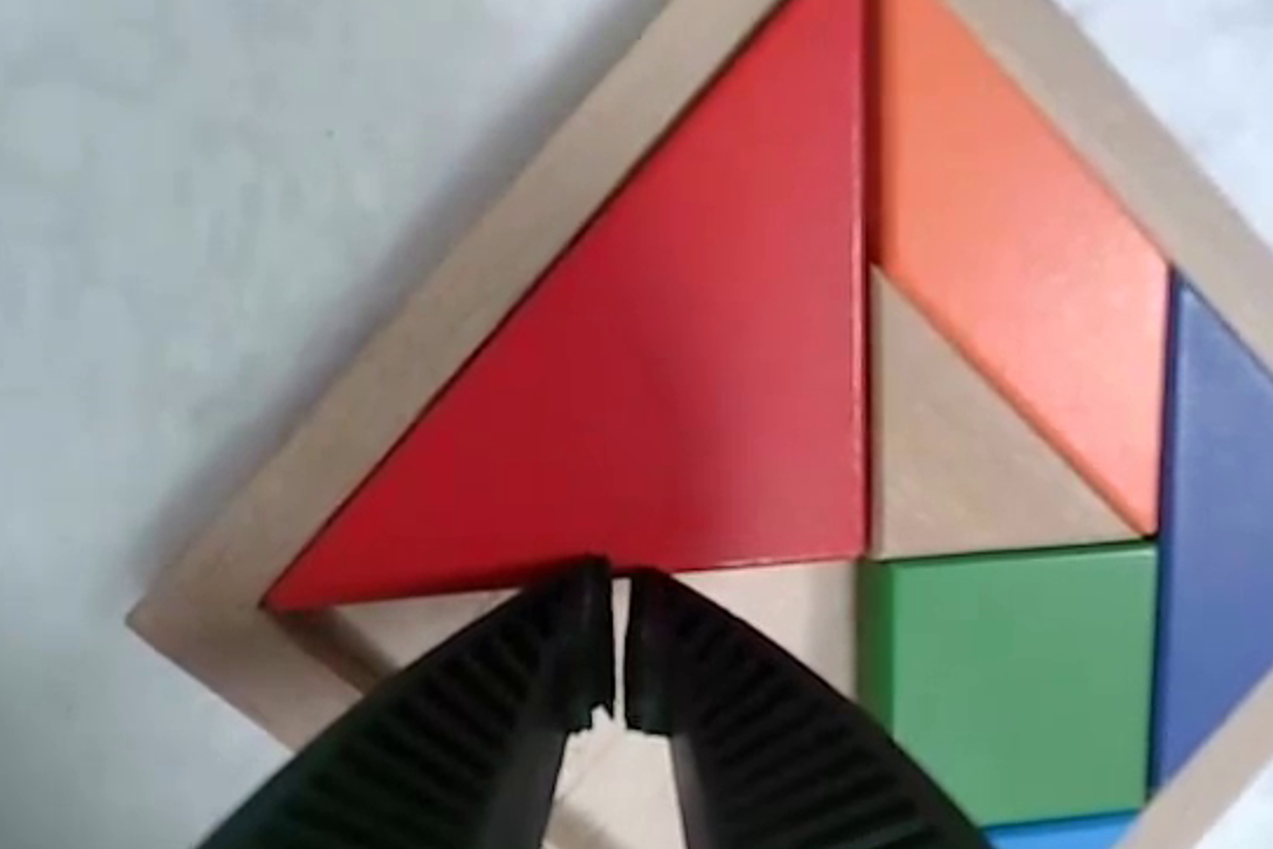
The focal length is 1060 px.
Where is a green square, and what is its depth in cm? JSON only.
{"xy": [1005, 684], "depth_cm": 13.0}
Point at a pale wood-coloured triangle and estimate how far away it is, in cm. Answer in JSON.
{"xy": [946, 459], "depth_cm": 12.5}
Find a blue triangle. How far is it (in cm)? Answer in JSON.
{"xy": [1262, 518], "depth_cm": 13.2}
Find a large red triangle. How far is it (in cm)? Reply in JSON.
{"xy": [665, 377], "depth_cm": 12.0}
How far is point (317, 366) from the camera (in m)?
0.122
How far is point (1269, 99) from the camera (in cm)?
13.3
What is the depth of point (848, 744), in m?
0.095
